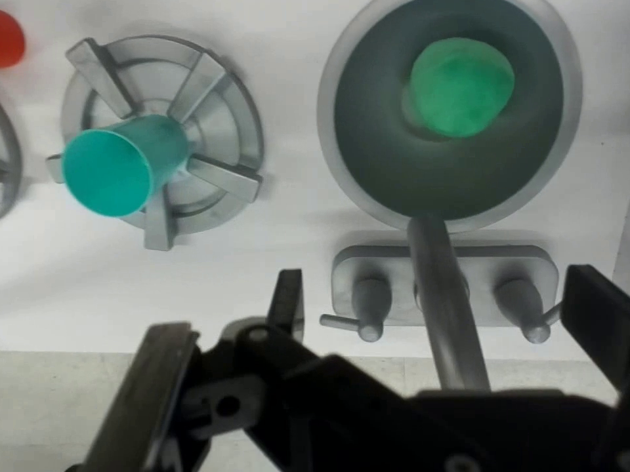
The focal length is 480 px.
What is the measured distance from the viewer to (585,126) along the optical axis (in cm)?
32.0

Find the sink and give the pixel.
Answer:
(571, 85)

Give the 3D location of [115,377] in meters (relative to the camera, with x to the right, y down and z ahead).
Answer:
(-0.527, 0.376, 1.323)

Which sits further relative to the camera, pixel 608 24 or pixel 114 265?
pixel 114 265

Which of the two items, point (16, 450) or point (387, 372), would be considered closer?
point (387, 372)

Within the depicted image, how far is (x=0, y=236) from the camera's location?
402mm

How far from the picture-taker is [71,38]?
33.2cm

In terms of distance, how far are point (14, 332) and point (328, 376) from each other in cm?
44.5

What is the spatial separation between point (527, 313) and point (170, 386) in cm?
29.7

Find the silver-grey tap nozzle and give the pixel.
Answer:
[451,322]

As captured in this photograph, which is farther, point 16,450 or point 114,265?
point 16,450

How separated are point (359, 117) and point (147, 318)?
24.9 centimetres

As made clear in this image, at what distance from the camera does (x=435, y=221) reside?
258 millimetres

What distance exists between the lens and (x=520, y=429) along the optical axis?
84 millimetres

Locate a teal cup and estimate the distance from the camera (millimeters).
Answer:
(126,164), 292 millimeters

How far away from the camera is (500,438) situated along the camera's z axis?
0.082 m

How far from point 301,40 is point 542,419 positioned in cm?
28.8

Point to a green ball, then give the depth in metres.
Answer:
(461, 86), 0.329 metres

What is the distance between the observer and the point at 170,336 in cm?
11.5

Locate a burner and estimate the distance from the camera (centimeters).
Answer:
(218, 124), 33.0 centimeters

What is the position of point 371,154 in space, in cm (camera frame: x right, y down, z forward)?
(4.1, -5.9, 34.4)

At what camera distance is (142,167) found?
297 millimetres
